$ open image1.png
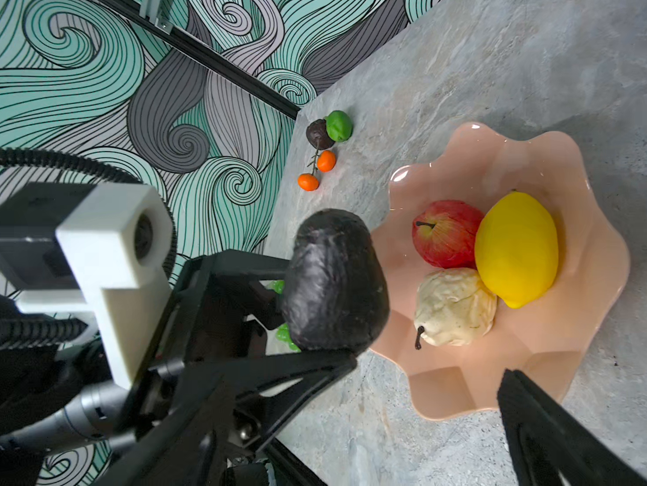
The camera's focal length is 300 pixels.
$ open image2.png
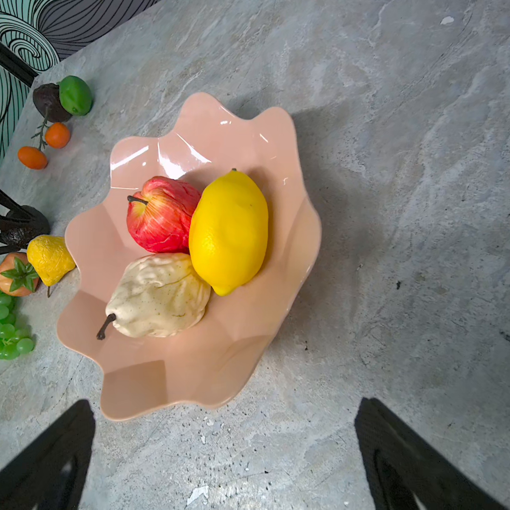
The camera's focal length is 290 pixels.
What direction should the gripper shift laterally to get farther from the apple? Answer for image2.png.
right
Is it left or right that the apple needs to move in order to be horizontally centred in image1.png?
left
